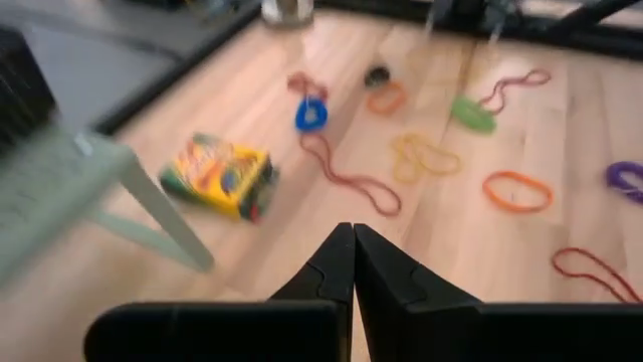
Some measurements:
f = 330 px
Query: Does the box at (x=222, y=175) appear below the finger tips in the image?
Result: No.
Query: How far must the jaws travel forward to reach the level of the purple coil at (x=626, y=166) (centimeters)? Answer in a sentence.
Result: Moving straight along its axis, the tool tip reaches the level of the purple coil at (x=626, y=166) after 24.2 cm.
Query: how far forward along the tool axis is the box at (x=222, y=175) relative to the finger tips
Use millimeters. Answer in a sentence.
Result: The approach depth from the fingertips to the box at (x=222, y=175) is about 221 mm.
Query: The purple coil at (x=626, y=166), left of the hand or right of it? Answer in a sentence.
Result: In the photo, the purple coil at (x=626, y=166) is found to the right of the gripper.
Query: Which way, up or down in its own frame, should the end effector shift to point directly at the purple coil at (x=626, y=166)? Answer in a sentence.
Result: For pointing at the purple coil at (x=626, y=166), the required vertical shift in the tool frame is down.
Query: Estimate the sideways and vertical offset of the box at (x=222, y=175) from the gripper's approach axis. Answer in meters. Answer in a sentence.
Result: To center the box at (x=222, y=175) on the tool axis, the gripper moves 0.116 m to the left and 0.051 m down.
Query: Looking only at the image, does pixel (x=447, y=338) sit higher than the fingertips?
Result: No.
